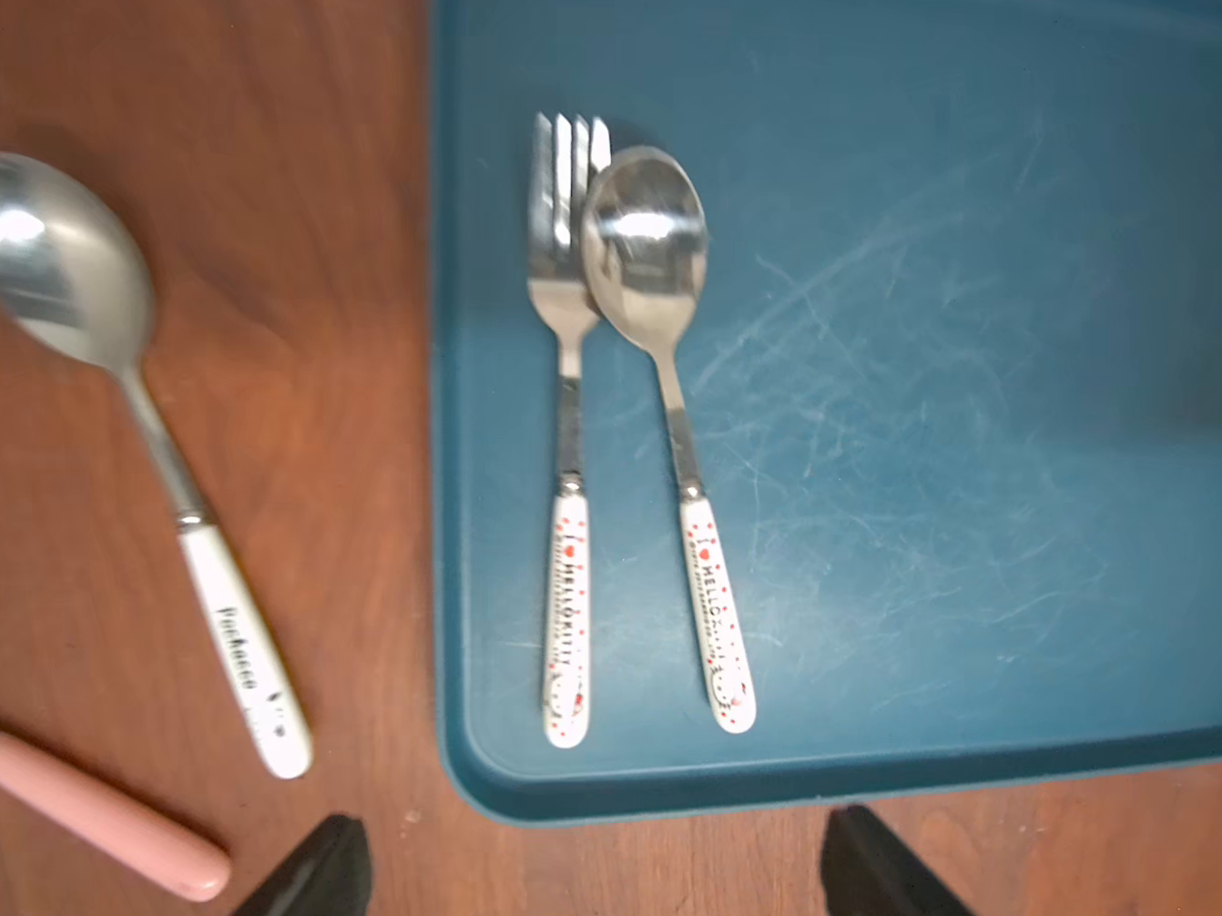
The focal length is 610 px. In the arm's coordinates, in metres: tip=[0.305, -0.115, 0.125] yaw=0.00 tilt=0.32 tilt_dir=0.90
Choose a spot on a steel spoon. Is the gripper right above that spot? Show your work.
Steel spoon: at (53, 255)
Spot straight below the gripper: (539, 561)
Error right in the image ≈ -0.115 m
Error up in the image ≈ 0.087 m
Image right, in the arm's axes = (cos(yaw), sin(yaw)) = (cos(0.00), sin(0.00)) = (1.000, 0.000)
Image up, in the arm's axes = (-sin(yaw), cos(yaw)) = (0.000, 1.000)
Move = error right × image right + error up × image up = -0.115 × (1.000, 0.000) + 0.087 × (0.000, 1.000) = (-0.115, 0.087) m
New position = tip + move = (0.305, -0.115) + (-0.115, 0.087) = (0.190, -0.028) m
Length of the move = √((-0.115)² + 0.087²) = 0.144 m
Lined up (within 0.02 m)? 0.144 ≥ 0.02, so no
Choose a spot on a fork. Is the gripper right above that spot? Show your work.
Fork: at (569, 157)
Spot straight below the gripper: (539, 561)
Error right in the image ≈ 0.012 m
Error up in the image ≈ 0.114 m
Image right, in the arm's axes = (cos(yaw), sin(yaw)) = (cos(0.00), sin(0.00)) = (1.000, 0.000)
Image up, in the arm's axes = (-sin(yaw), cos(yaw)) = (0.000, 1.000)
Move = error right × image right + error up × image up = 0.012 × (1.000, 0.000) + 0.114 × (0.000, 1.000) = (0.012, 0.114) m
New position = tip + move = (0.305, -0.115) + (0.012, 0.114) = (0.317, -0.001) m
Length of the move = √(0.012² + 0.114²) = 0.115 m
Lined up (within 0.02 m)? 0.115 ≥ 0.02, so no
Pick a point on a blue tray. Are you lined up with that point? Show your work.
Blue tray: at (1084, 195)
Spot straight below the gripper: (539, 561)
Error right in the image ≈ 0.191 m
Error up in the image ≈ 0.110 m
Image right, in the arm's axes = (cos(yaw), sin(yaw)) = (cos(0.00), sin(0.00)) = (1.000, 0.000)
Image up, in the arm's axes = (-sin(yaw), cos(yaw)) = (0.000, 1.000)
Move = error right × image right + error up × image up = 0.191 × (1.000, 0.000) + 0.110 × (0.000, 1.000) = (0.191, 0.110) m
New position = tip + move = (0.305, -0.115) + (0.191, 0.110) = (0.496, -0.005) m
Length of the move = √(0.191² + 0.110²) = 0.220 m
Lined up (within 0.02 m)? 0.220 ≥ 0.02, so no
